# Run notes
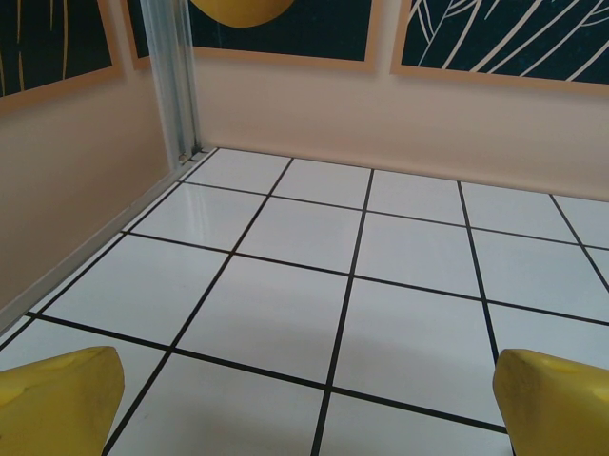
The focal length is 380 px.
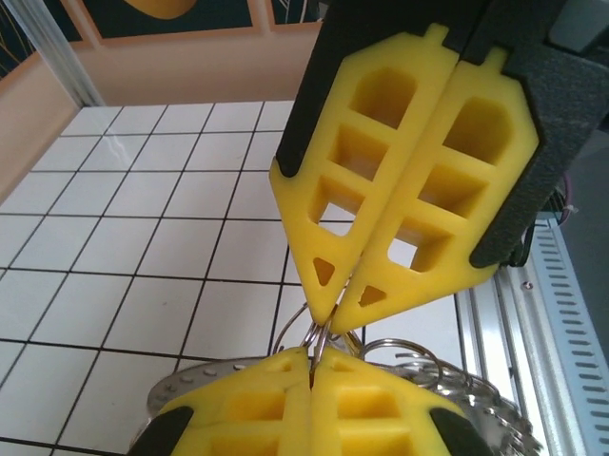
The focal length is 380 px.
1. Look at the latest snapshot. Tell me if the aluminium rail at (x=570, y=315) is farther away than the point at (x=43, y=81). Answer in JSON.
{"value": false}
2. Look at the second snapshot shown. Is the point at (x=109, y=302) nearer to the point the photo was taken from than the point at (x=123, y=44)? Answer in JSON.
{"value": true}
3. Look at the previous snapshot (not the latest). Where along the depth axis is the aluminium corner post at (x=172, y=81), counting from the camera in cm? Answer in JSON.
{"value_cm": 47.6}
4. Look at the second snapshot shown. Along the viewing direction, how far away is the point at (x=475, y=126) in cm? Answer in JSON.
{"value_cm": 7.7}
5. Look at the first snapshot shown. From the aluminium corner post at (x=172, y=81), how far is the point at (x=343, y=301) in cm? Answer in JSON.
{"value_cm": 37.1}
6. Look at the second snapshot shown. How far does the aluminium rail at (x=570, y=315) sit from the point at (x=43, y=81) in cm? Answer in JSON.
{"value_cm": 95.9}
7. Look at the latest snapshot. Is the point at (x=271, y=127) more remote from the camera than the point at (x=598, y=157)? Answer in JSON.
{"value": true}
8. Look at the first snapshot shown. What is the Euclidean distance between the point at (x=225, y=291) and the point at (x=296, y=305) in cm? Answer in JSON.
{"value_cm": 5.4}
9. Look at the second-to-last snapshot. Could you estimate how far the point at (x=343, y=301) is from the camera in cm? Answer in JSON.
{"value_cm": 27.3}
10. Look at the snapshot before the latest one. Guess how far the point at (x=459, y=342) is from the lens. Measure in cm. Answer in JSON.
{"value_cm": 24.6}
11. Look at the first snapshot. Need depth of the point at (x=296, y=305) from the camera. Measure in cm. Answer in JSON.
{"value_cm": 26.8}
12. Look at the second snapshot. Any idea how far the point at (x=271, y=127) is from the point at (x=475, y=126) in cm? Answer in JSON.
{"value_cm": 60.9}
